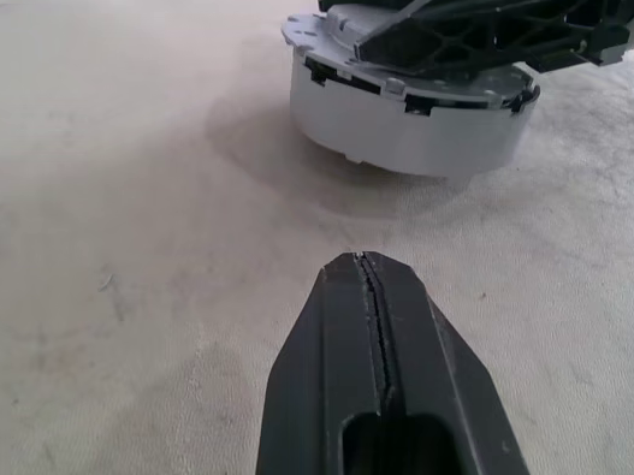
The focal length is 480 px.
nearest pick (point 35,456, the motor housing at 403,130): Point 35,456
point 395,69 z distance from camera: 13.8 cm
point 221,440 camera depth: 10.7 cm
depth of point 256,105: 19.1 cm
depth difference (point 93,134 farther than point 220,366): 4.9 cm
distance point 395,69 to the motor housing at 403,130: 1.8 cm
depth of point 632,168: 19.0 cm
